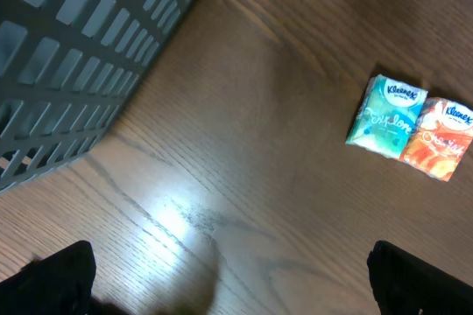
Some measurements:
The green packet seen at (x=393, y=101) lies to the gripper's right.
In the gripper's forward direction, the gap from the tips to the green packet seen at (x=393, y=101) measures 20.7 centimeters.
